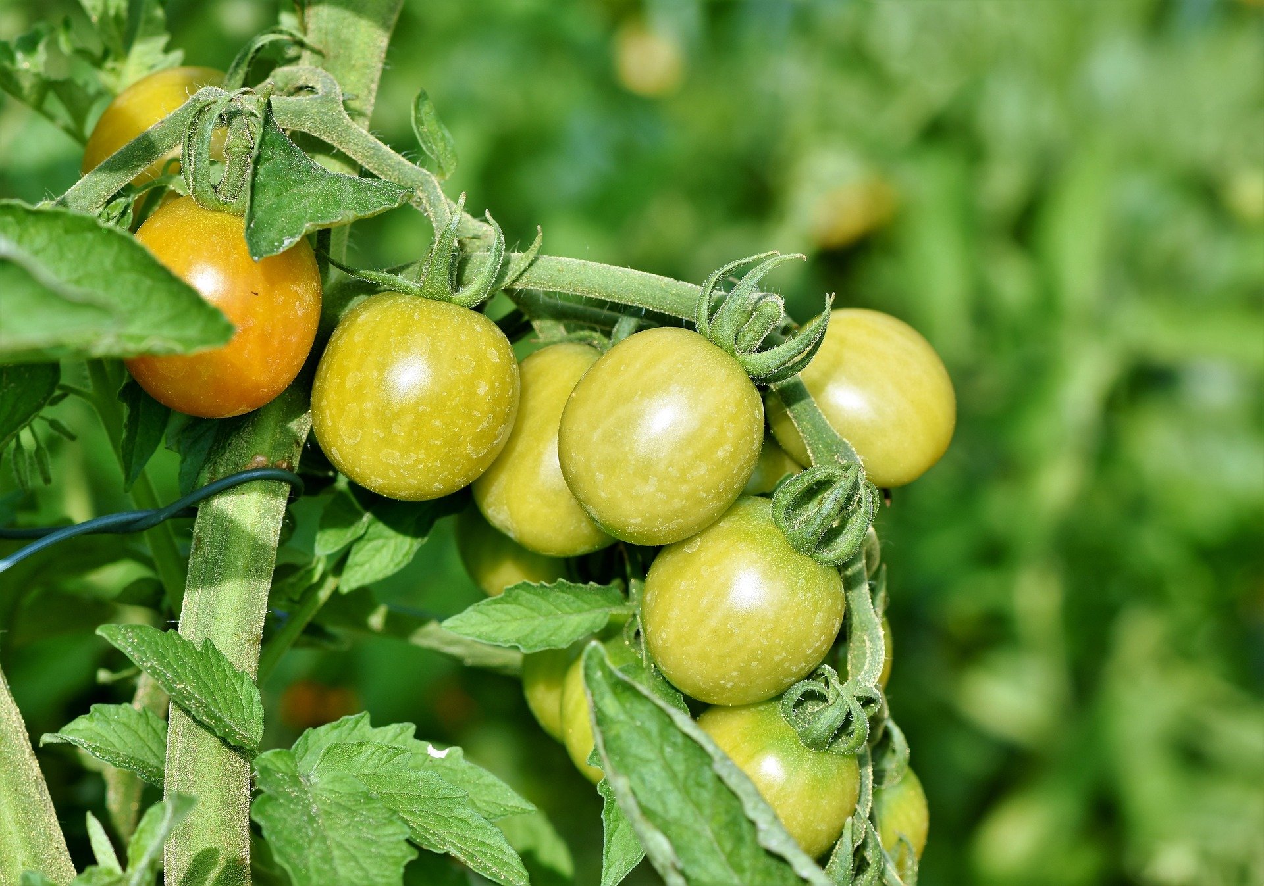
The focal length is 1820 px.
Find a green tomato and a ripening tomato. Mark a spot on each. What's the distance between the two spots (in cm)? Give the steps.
Green tomato: at (661, 435), depth ≈ 27.9 cm
Ripening tomato: at (245, 303), depth ≈ 26.6 cm
Offset in the image plane ≈ 6.4 cm
Depth offset = 27.9 - 26.6 = 1.3 cm
Straight-line distance = √(offset in the image plane² + depth offset²) = √(6.4² + 1.3²) = 6.5 cm
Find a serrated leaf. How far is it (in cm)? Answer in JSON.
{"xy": [538, 615], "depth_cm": 29.6}
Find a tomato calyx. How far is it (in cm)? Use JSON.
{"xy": [758, 322], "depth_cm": 28.3}
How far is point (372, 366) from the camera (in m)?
0.278
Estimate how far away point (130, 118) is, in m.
0.306
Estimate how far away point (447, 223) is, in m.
0.277
